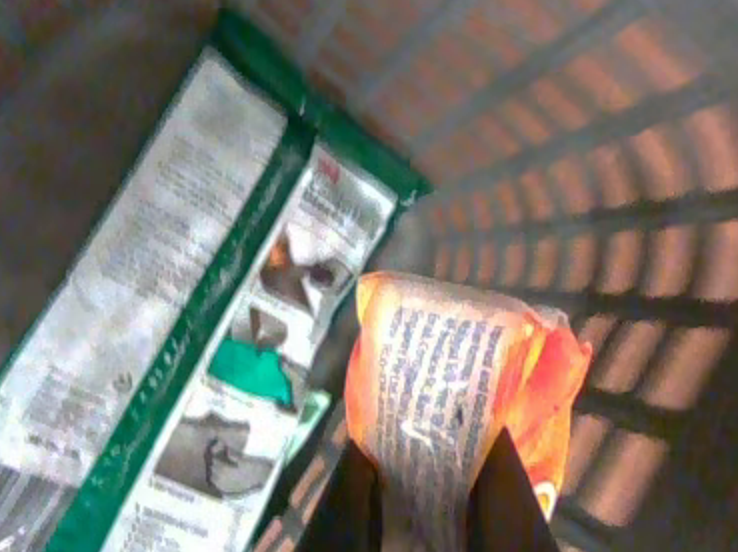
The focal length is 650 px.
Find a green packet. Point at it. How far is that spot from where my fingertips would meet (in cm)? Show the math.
Where the fingertips would meet: at (405, 471), depth ~ 9.5 cm
Green packet: at (93, 491), depth ~ 26.5 cm
Ahead = object depth - fingertip depth = 26.5 - 9.5 = 17.0 cm
Right of the fingertips ~ -13.0 cm
Down from the fingertips ~ 6.9 cm
Straight-line distance = sqrt(ahead**2 + right**2 + down**2) = sqrt(17.0**2 + (-13.0)**2 + 6.9**2) = 22.5 cm
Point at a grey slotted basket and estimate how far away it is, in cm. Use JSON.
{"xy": [595, 39], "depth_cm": 19.6}
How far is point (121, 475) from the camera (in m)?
0.272
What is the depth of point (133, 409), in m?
0.277
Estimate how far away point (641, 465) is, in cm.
18.7
